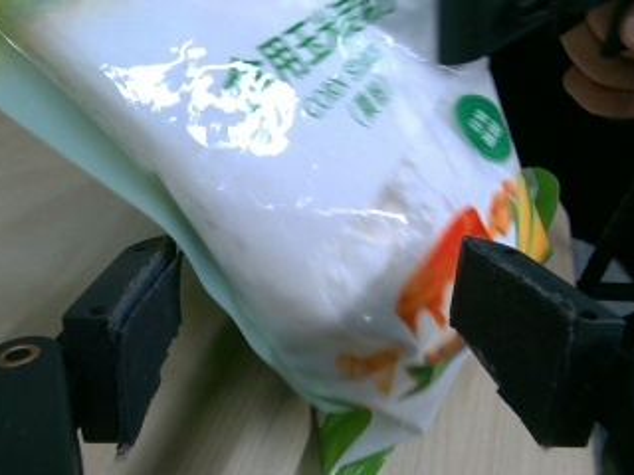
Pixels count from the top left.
I want to know how far the surface at x=175, y=295 is from the camera. Round it. Use a full sentence.
The camera sees the surface at x=175, y=295 at a depth of 9 cm.
What's the z-distance of the surface at x=264, y=210 from the camera? Round it. Use a full sentence.
The surface at x=264, y=210 lies at roughly 10 cm from the camera.
Figure out whether the surface at x=413, y=189 or the surface at x=199, y=329 is nearer the camera. Use a full sentence.
Out of the surface at x=199, y=329 and the surface at x=413, y=189, closest to the camera is the surface at x=413, y=189.
what is distance of the surface at x=373, y=321 to the camera
Round it. Use a full sentence.
The depth of the surface at x=373, y=321 is 10 cm.
Distance between the surface at x=141, y=363 and the surface at x=175, y=295 please
Round it. Reply in plain English.
Straight-line distance, the surface at x=141, y=363 to the surface at x=175, y=295: 2 cm.
